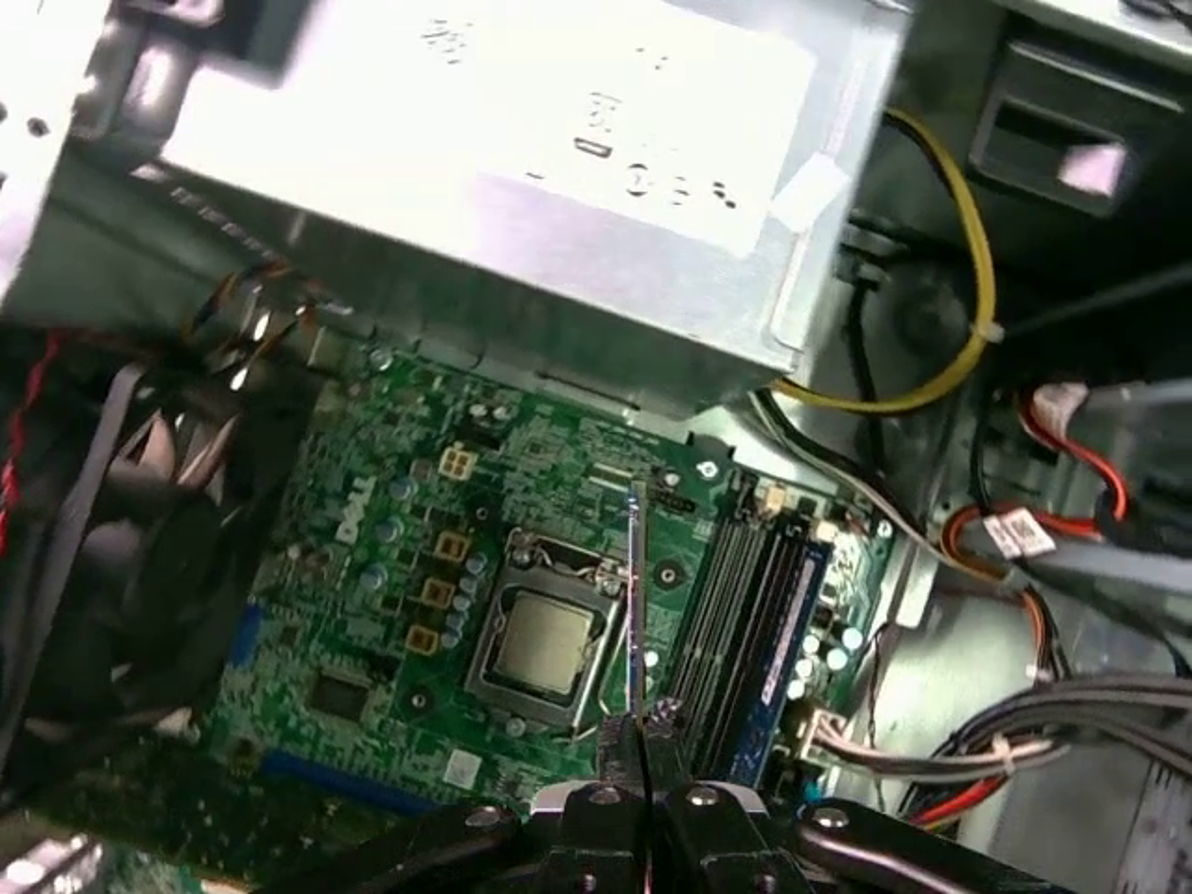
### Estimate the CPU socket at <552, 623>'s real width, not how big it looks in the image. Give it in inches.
1.8

